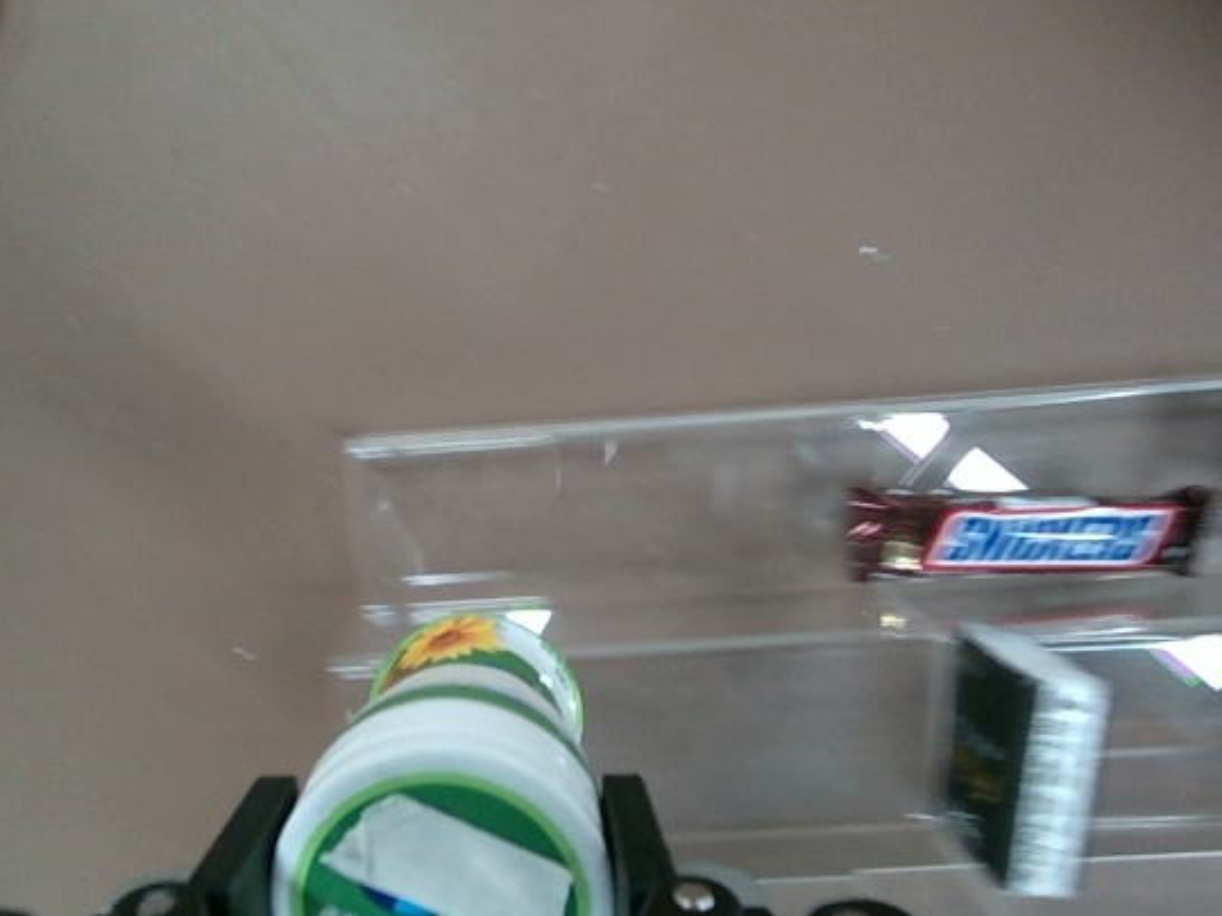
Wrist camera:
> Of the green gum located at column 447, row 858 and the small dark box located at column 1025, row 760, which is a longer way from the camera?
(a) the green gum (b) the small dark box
b
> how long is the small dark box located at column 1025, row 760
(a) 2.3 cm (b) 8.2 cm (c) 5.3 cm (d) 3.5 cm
b
